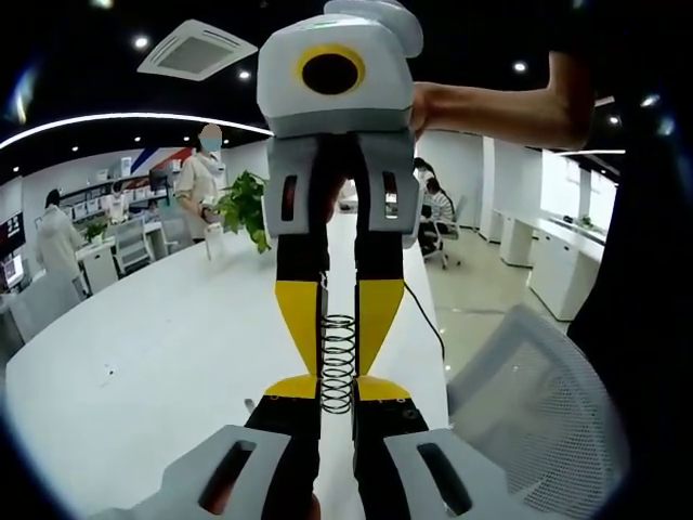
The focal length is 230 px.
Which has more distance from the camera: the point at (422, 100) or the point at (431, 222)?
Answer: the point at (431, 222)
For the log: distance between the point at (292, 210) and the point at (447, 225) in m?
Answer: 2.96 m
i need the depth for the point at (502, 168)
(Unit: m)
Answer: 3.29 m
Give me the depth of the point at (457, 192). (Unit: m)
Answer: 4.63 m
What's the additional depth of the point at (447, 225) compared with the point at (292, 210) in m?
Answer: 2.56 m
Camera-to-point at (511, 218) range in m?
Answer: 2.61 m
Judging from the image, how far is the point at (422, 100) from the point at (457, 192) in m?
Answer: 5.47 m
